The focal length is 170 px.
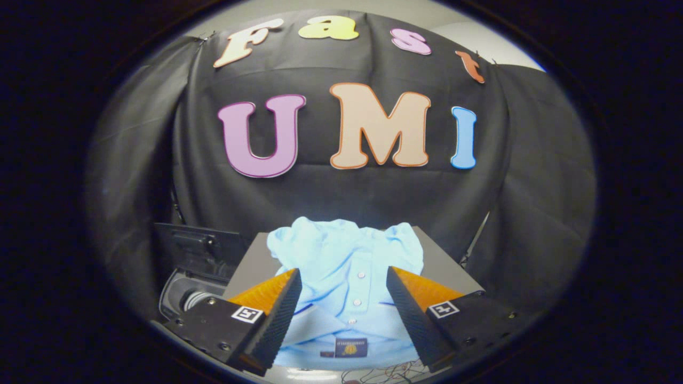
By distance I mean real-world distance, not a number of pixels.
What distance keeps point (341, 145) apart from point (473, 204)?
0.647 meters

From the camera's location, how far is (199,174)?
0.496 meters

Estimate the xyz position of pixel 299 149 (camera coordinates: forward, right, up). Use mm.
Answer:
(495, -139, 171)

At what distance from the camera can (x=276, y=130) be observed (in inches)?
18.13

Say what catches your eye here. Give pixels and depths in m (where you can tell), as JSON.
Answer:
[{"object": "light blue polo shirt", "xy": [341, 261], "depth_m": 0.239}, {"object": "washing machine", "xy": [187, 296]}, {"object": "dark lid", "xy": [195, 248]}]

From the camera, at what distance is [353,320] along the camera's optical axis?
5.89 inches

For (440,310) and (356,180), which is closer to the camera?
(440,310)

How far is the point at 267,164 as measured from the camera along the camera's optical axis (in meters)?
0.511

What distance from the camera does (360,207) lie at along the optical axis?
0.597 metres

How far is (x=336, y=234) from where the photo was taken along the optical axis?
304 millimetres

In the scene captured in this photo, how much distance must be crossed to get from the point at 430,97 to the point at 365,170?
0.387 m

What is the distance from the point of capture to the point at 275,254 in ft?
0.835

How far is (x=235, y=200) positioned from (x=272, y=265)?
1.447ft

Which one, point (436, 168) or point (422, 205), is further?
point (422, 205)

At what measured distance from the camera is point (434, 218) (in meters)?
0.643

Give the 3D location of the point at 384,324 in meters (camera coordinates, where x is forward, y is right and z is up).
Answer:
(0.141, 0.043, -0.159)

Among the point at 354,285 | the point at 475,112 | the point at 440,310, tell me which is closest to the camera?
the point at 440,310

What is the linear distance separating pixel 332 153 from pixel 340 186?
12.3cm
